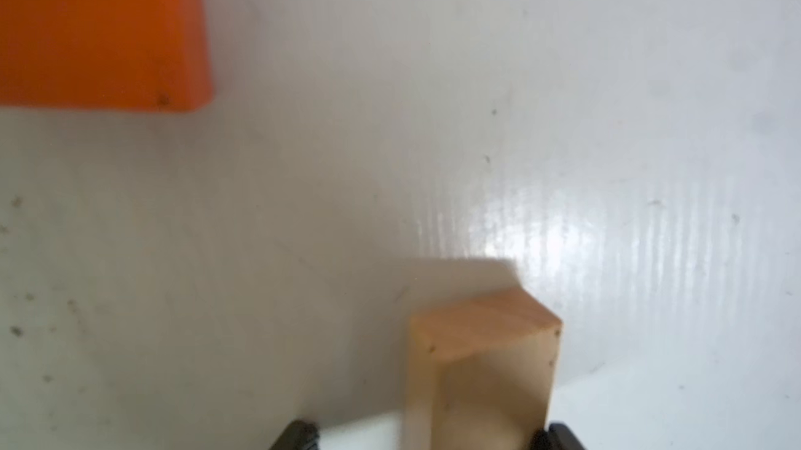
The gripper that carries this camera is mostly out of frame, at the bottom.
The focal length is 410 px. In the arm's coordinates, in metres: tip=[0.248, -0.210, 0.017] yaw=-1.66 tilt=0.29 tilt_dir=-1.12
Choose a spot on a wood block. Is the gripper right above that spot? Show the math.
Wood block: pixel (479, 417)
Spot straight below the gripper: (428, 442)
Error right in the picture ≈ 0.008 m
Error up in the picture ≈ 0.015 m
Picture right, in the arm's axes = (cos(yaw), sin(yaw)) = (cos(-1.66), sin(-1.66)) = (-0.089, -0.996)
Picture up, in the arm's axes = (-sin(yaw), cos(yaw)) = (0.996, -0.089)
Move = error right * picture right + error up * picture up = 0.008 * (-0.089, -0.996) + 0.015 * (0.996, -0.089) = (0.014, -0.009) m
Target = tip + move = (0.248, -0.210) + (0.014, -0.009) = (0.262, -0.219) m
Distance to move = sqrt(0.014^2 + (-0.009)^2) = 0.017 m
Lined up (within 0.02 m)? 0.017 < 0.02, so yes
